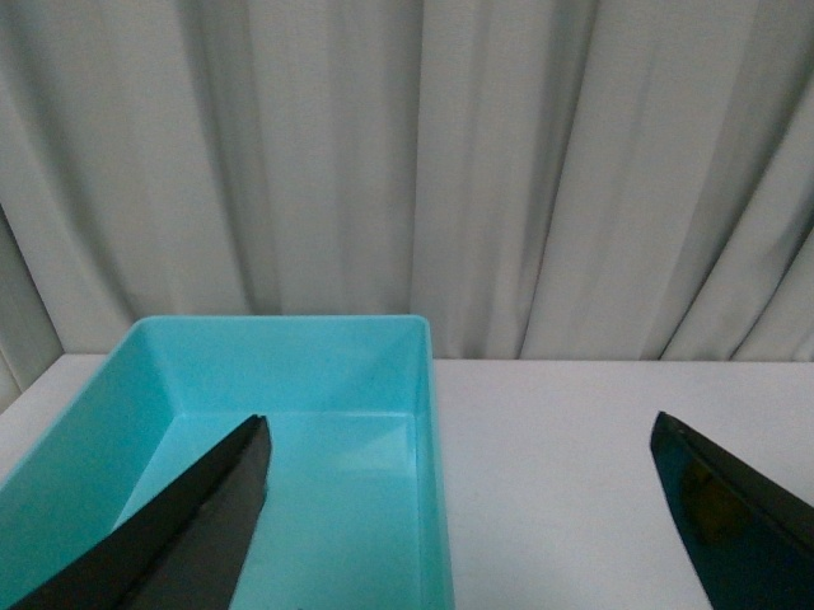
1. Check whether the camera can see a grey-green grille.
No.
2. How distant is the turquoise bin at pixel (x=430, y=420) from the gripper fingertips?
About 0.222 metres.
